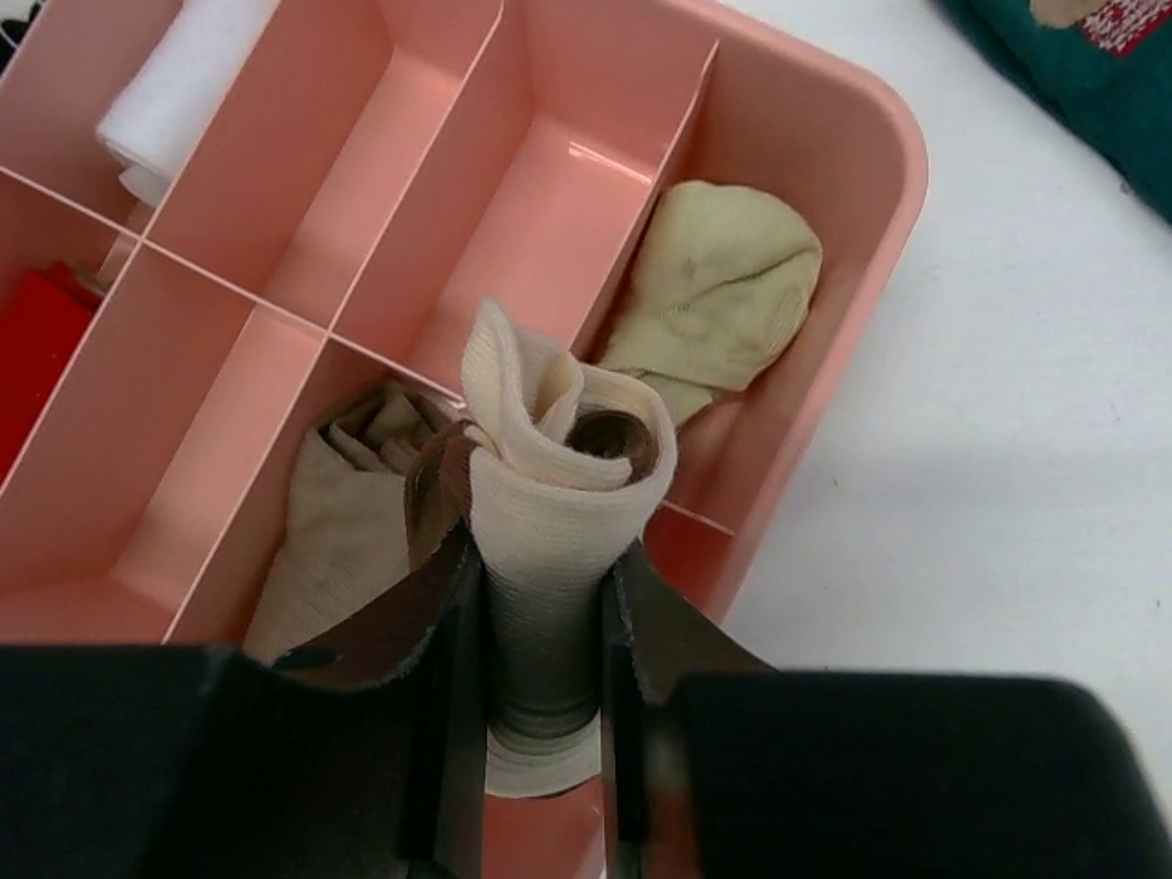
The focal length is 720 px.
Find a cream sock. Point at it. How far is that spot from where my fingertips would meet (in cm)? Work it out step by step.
Where the fingertips would meet: at (554, 529), depth ≈ 14.9 cm
Cream sock: at (729, 260), depth ≈ 20.7 cm
Forward = object depth − fingertip depth = 20.7 − 14.9 = 5.8 cm
Right of the fingertips ≈ 4.8 cm
Down from the fingertips ≈ -7.1 cm
Total distance = √(forward² + right² + down²) = √(5.8² + 4.8² + (-7.1)²) = 10.3 cm
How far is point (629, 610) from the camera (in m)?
0.09
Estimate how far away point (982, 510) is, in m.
0.25
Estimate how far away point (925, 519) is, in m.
0.25
